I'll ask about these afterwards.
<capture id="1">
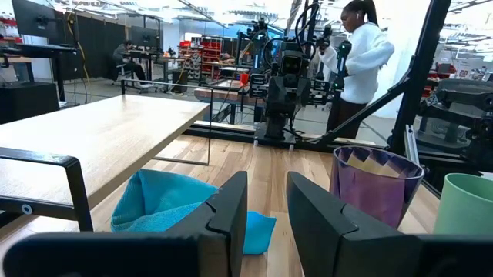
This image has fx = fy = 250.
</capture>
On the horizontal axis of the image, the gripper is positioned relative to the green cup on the left.
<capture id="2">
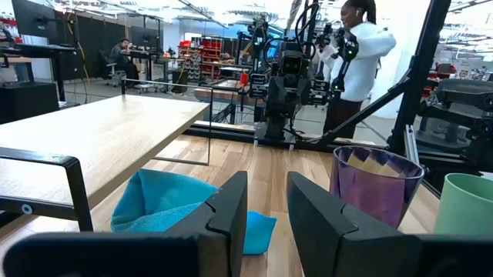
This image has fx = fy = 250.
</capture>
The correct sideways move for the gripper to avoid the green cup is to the left.
